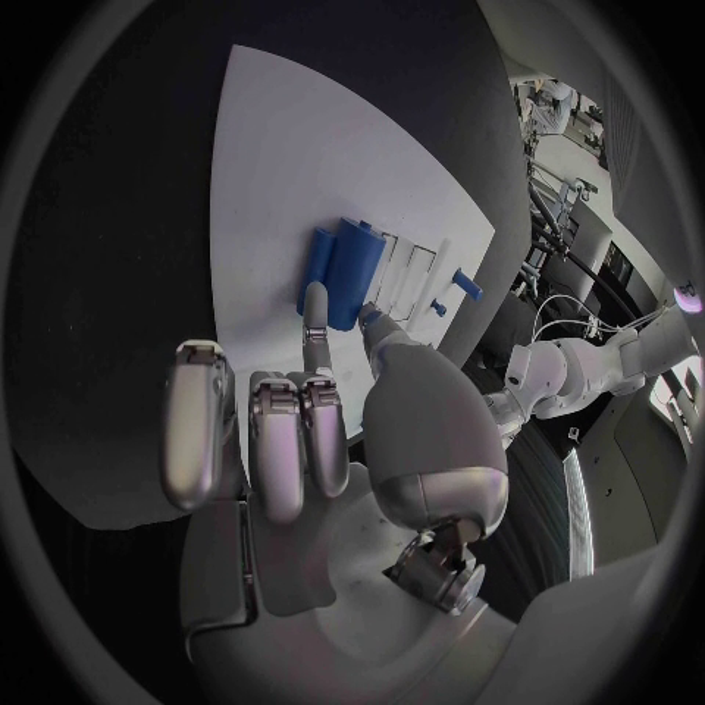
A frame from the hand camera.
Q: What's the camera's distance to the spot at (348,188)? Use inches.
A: 4.5 inches
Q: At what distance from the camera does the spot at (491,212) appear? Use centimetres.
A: 23.3 centimetres
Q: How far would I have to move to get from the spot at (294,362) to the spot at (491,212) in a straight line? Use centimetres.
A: 33.4 centimetres
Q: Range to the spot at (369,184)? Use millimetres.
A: 120 millimetres
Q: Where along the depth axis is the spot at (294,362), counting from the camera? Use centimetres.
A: 17.4 centimetres
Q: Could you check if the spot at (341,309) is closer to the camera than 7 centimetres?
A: No
